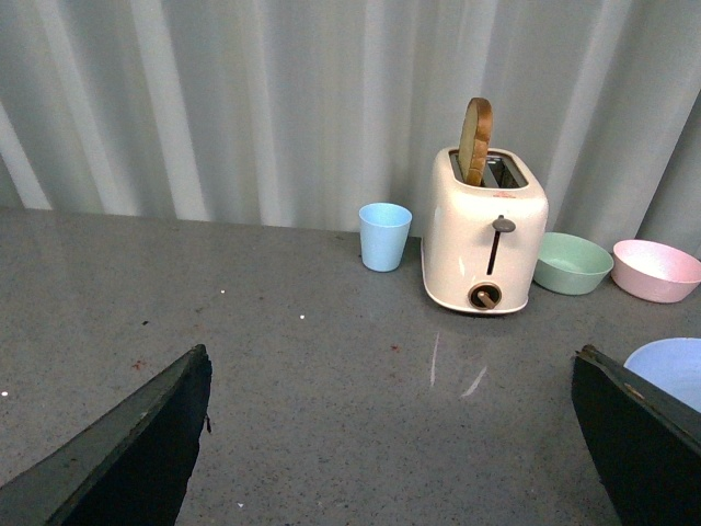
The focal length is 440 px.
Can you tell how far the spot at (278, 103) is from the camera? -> Roughly 664 mm.
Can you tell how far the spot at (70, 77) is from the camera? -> Roughly 658 mm.
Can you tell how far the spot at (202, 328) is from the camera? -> Roughly 540 mm.
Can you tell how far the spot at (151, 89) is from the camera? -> Roughly 670 mm.
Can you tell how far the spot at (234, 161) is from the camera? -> Roughly 754 mm.
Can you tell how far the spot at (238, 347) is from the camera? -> Roughly 511 mm.
